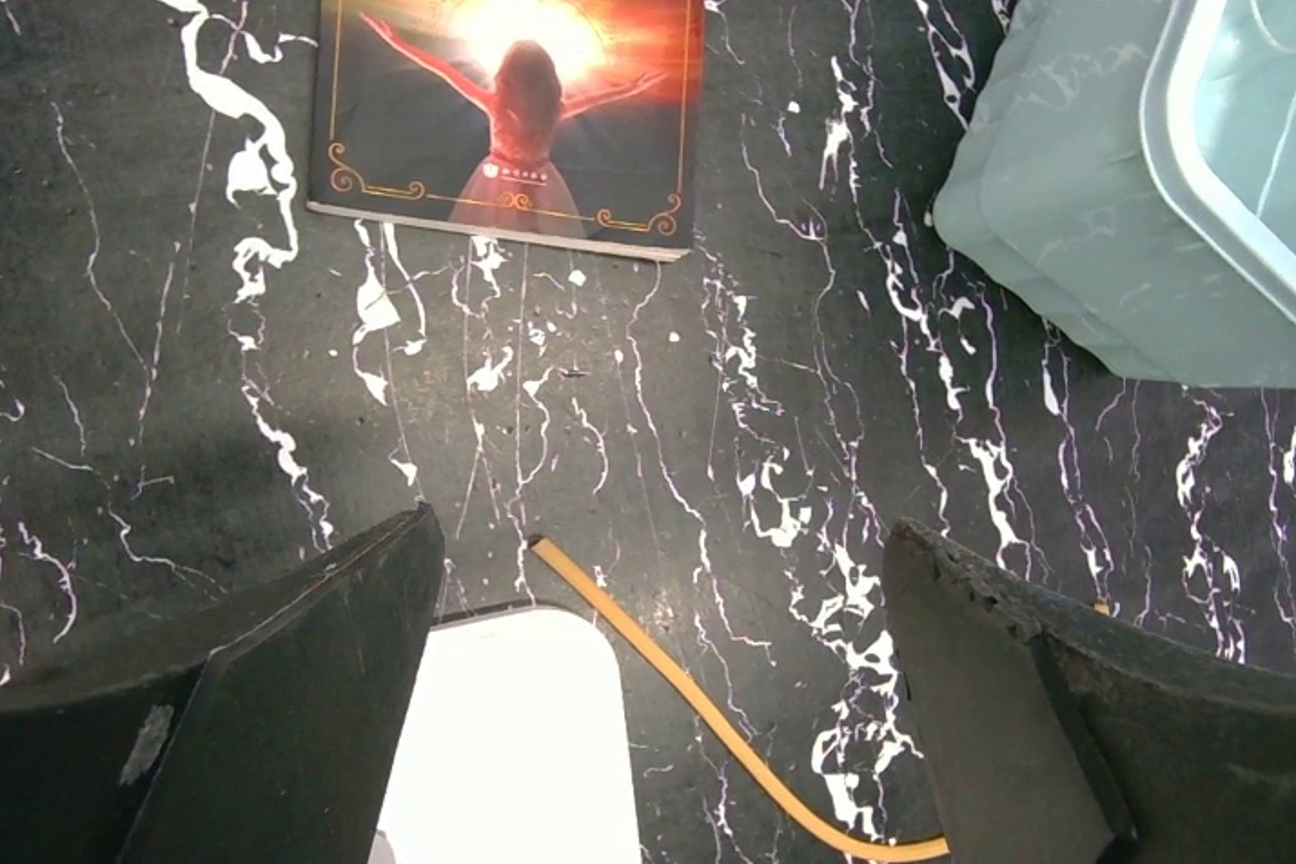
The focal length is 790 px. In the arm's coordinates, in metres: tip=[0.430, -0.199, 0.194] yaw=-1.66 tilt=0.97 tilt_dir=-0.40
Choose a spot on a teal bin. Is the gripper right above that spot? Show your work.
Teal bin: at (1198, 191)
Going straight down, the gripper lands at: (479, 491)
Gap right in the image: about 0.205 m
Gap up in the image: about 0.101 m
Image right, in the arm's axes = (cos(yaw), sin(yaw)) = (cos(-1.66), sin(-1.66)) = (-0.089, -0.996)
Image up, in the arm's axes = (-sin(yaw), cos(yaw)) = (0.996, -0.089)
Move = gap right * image right + gap up * image up = 0.205 * (-0.089, -0.996) + 0.101 * (0.996, -0.089) = (0.082, -0.213) m
Goal = tip + move = (0.430, -0.199) + (0.082, -0.213) = (0.512, -0.412) m
Length of the move = sqrt(0.082^2 + (-0.213)^2) = 0.228 m
Lined up (within 0.02 m)? 0.228 >= 0.02, so no
